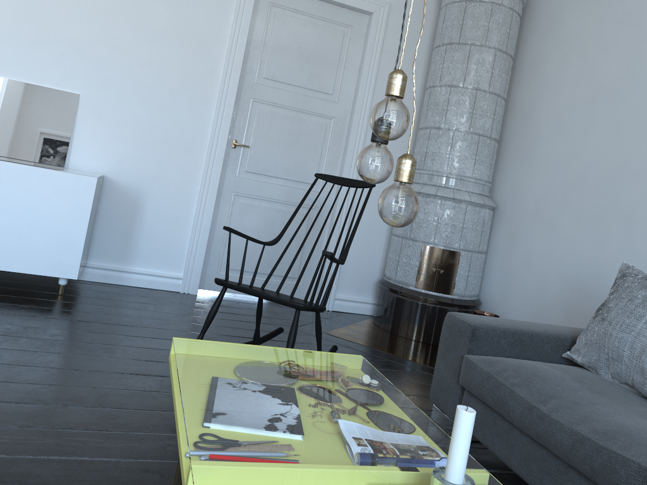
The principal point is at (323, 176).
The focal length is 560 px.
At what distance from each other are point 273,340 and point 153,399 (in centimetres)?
116

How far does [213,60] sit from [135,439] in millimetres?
2804

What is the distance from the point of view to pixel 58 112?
3.71m

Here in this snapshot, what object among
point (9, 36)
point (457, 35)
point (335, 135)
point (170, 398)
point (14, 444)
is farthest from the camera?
point (335, 135)

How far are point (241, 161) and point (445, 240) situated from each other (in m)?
1.60

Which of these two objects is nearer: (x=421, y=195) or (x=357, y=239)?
(x=421, y=195)

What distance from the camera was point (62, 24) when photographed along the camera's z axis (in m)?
3.72

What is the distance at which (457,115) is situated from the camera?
3973 mm

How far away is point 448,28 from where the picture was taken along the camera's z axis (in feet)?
13.5

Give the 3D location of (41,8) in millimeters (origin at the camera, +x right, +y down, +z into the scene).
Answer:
(-1865, -1109, 3678)

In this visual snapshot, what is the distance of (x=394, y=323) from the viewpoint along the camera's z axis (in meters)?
3.94

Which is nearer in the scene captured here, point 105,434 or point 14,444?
point 14,444

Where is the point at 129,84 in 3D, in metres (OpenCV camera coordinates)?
(-1.35, -0.64, 3.86)

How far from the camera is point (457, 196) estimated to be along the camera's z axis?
3881mm

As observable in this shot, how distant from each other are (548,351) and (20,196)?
2.87 m

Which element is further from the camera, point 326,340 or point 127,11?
point 127,11

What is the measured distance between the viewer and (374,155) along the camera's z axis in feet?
3.50

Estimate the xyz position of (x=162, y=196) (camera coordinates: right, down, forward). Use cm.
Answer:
(-114, 15, 394)

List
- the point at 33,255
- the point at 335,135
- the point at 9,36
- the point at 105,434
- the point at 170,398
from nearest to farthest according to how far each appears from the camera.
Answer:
the point at 105,434
the point at 170,398
the point at 33,255
the point at 9,36
the point at 335,135

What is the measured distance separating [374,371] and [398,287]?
6.75 meters

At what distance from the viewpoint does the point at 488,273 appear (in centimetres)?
412

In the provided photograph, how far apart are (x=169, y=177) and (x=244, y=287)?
1656 mm

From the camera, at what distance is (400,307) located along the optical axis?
12.9 ft
